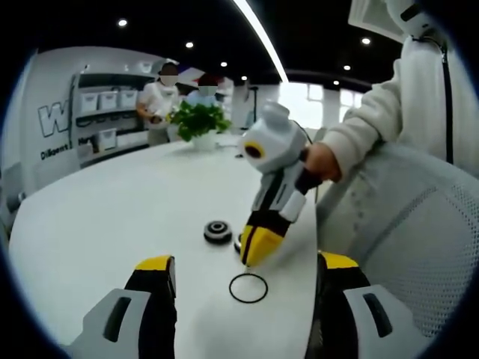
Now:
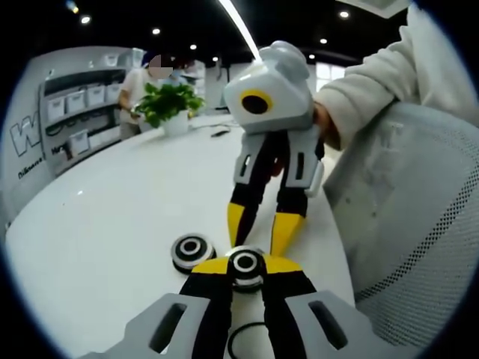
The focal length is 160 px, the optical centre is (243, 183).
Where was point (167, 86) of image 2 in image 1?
[200, 106]
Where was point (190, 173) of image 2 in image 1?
[217, 185]
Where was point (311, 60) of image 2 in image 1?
[336, 87]
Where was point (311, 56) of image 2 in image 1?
[336, 82]
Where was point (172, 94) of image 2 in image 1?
[205, 114]
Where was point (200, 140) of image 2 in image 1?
[226, 159]
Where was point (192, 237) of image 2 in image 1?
[219, 221]
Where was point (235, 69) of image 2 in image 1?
[262, 91]
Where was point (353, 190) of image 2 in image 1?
[338, 209]
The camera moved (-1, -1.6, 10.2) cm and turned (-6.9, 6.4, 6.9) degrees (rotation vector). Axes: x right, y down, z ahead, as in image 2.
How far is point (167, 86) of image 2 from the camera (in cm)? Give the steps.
In image 1: (200, 106)
Lens distortion: too large to triangulate
Estimated depth ≈ 60.8 cm
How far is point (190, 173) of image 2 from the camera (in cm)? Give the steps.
In image 1: (217, 185)
Lens distortion: small
Corrected for the turn = (217, 185) rotated by (6.9, -6.4, -6.9) degrees = (197, 170)
Shift in x = 197 − 190 = 7 px, too small to triangulate
Estimated depth ≈ 32.5 cm
